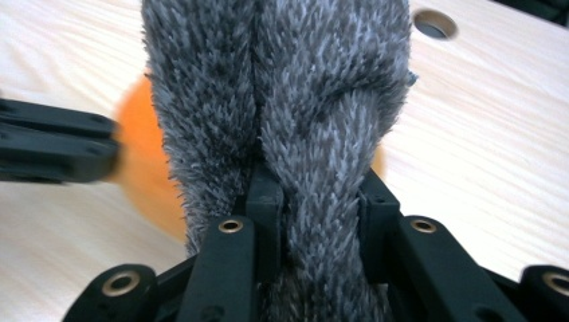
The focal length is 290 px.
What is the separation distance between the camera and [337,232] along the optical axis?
0.072 metres

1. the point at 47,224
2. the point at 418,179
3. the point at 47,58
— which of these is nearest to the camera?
the point at 47,224

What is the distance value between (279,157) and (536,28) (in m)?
0.408

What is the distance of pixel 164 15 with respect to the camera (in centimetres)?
6.9

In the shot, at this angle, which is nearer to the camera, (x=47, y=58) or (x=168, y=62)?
(x=168, y=62)

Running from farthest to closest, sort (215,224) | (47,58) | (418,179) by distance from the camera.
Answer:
(47,58) > (418,179) > (215,224)

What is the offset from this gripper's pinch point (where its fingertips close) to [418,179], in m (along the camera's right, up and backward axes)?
(0.094, -0.008, -0.110)

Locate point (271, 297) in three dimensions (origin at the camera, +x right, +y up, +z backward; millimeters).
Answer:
(-3, -37, -79)

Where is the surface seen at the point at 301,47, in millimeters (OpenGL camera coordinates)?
(4, 28, -72)

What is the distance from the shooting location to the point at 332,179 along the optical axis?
0.240 ft

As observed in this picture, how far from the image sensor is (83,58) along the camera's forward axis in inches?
9.81

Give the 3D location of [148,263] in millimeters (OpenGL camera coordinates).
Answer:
(-83, -63, -177)

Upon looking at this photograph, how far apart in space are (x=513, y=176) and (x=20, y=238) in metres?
0.351

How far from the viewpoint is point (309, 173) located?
0.075 m

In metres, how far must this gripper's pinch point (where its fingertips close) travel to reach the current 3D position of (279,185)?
0.034

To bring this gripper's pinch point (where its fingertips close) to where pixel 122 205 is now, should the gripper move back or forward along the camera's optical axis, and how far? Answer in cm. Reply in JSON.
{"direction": "forward", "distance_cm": 8.0}

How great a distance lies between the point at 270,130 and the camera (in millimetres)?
79

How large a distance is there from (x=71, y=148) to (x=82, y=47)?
19.4 centimetres

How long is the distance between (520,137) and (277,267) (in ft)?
0.904

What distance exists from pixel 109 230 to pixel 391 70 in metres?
0.189

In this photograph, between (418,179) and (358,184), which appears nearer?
(358,184)

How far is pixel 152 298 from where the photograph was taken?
58mm

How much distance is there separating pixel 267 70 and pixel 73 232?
0.180 meters

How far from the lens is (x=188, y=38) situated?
0.070m

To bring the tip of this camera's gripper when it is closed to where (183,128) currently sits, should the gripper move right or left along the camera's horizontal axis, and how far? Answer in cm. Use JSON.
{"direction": "left", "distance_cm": 3.7}

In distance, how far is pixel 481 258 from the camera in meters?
0.198

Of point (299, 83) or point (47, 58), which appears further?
point (47, 58)
